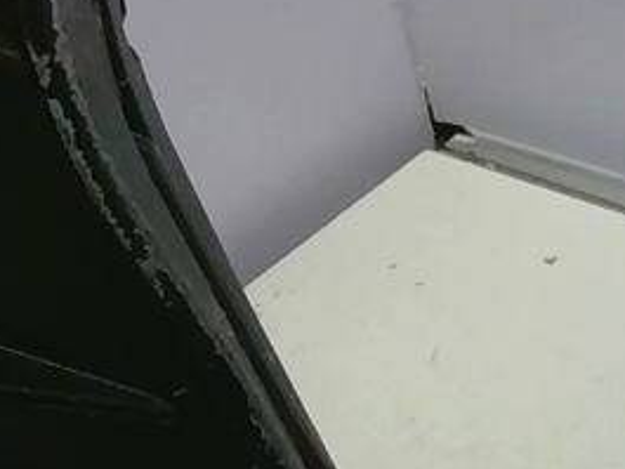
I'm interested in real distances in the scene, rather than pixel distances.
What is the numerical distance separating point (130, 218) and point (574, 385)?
0.480 m

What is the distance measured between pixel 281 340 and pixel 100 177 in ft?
1.840

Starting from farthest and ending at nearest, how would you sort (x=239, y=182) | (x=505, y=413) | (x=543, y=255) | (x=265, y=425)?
(x=239, y=182)
(x=543, y=255)
(x=505, y=413)
(x=265, y=425)

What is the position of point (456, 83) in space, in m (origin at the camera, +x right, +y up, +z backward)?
(0.135, 0.141, -0.867)

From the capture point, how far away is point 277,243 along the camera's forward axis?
2.782 ft

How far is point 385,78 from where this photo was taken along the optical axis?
2.836 ft

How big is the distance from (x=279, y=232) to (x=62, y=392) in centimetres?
74.1

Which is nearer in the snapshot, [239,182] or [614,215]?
[614,215]

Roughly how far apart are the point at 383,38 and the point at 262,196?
182 millimetres

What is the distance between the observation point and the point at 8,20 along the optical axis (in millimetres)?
88

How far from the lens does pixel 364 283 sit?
2.199ft

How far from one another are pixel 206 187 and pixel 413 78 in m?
0.239

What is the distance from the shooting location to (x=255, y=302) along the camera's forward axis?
2.274ft

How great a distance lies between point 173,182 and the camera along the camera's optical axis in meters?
0.112

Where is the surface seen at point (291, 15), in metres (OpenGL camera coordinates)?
(-0.017, 0.182, -0.777)

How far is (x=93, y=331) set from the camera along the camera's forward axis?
105 mm

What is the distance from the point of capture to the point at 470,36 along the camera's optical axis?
0.808m

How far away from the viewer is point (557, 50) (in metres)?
0.733

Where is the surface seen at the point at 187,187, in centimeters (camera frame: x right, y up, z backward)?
(-1.5, 0.6, -11.6)

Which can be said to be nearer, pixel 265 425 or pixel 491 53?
pixel 265 425

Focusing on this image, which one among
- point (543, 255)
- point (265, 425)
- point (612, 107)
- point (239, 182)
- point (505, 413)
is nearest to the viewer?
point (265, 425)

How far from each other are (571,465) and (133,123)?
1.458 feet
